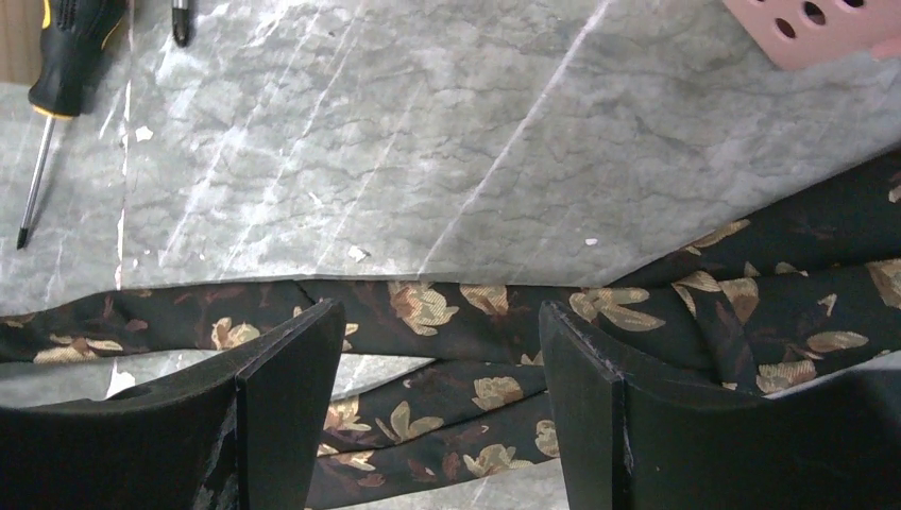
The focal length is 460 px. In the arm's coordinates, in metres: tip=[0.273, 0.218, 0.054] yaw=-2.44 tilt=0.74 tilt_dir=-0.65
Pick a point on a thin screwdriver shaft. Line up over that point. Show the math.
Thin screwdriver shaft: at (51, 121)
Spot straight below the gripper: (464, 282)
Offset right in the image ≈ -0.194 m
Offset up in the image ≈ 0.068 m
Image right, in the arm's axes = (cos(yaw), sin(yaw)) = (cos(-2.44), sin(-2.44)) = (-0.764, -0.645)
Image up, in the arm's axes = (-sin(yaw), cos(yaw)) = (0.645, -0.764)
Move = offset right × image right + offset up × image up = -0.194 × (-0.764, -0.645) + 0.068 × (0.645, -0.764) = (0.192, 0.073) m
Target = tip + move = (0.273, 0.218) + (0.192, 0.073) = (0.465, 0.291) m
Length of the move = √(0.192² + 0.073²) = 0.205 m
Lined up already (within 0.02 m)? 0.205 ≥ 0.02, so no
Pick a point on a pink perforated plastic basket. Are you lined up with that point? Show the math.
Pink perforated plastic basket: at (809, 32)
Spot straight below the gripper: (464, 282)
Offset right in the image ≈ 0.106 m
Offset up in the image ≈ 0.085 m
Image right, in the arm's axes = (cos(yaw), sin(yaw)) = (cos(-2.44), sin(-2.44)) = (-0.764, -0.645)
Image up, in the arm's axes = (-sin(yaw), cos(yaw)) = (0.645, -0.764)
Move = offset right × image right + offset up × image up = 0.106 × (-0.764, -0.645) + 0.085 × (0.645, -0.764) = (-0.026, -0.133) m
Target = tip + move = (0.273, 0.218) + (-0.026, -0.133) = (0.247, 0.085) m
Length of the move = √((-0.026)² + (-0.133)²) = 0.136 m
Lined up (within 0.02 m)? 0.136 ≥ 0.02, so no
